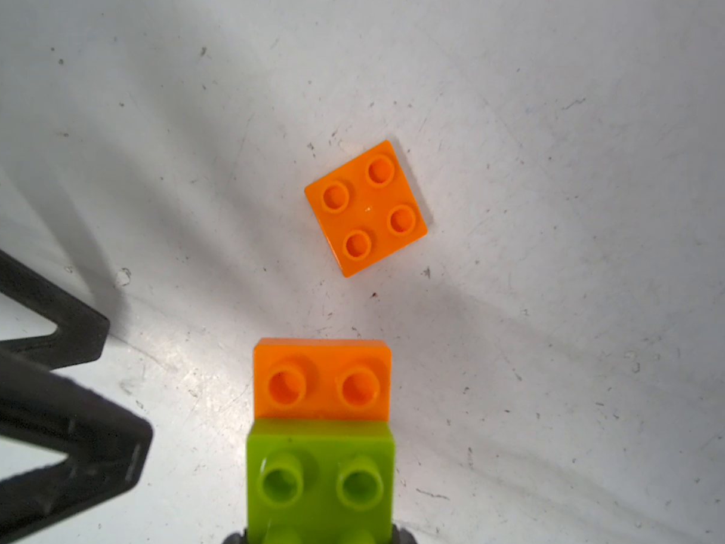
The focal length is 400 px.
1. narrower than 2 cm, the orange square? Reply YES or NO.
NO
2. How far into the scene is the long lime green brick @ column 321, row 528, counting from the camera?
around 8.4 cm
3. What's farther from the viewpoint: the orange brick @ column 321, row 379 or the orange square?
the orange square
